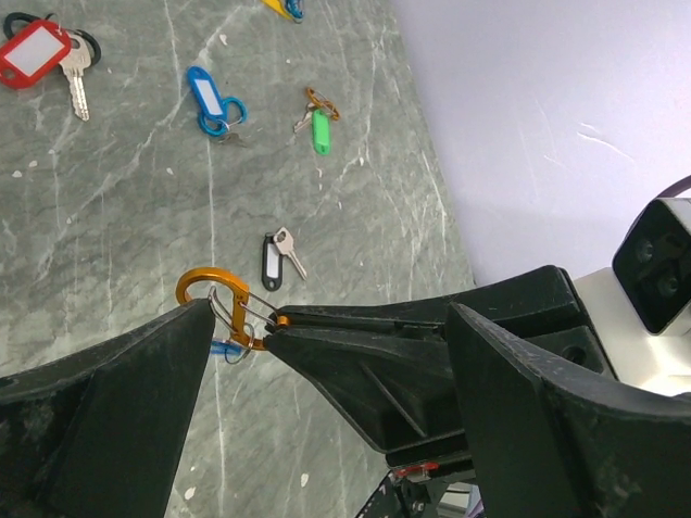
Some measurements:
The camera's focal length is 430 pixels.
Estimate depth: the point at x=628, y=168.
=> 56.6 cm
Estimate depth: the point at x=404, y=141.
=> 58.3 cm
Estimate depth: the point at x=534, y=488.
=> 8.3 cm
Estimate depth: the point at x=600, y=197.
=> 59.6 cm
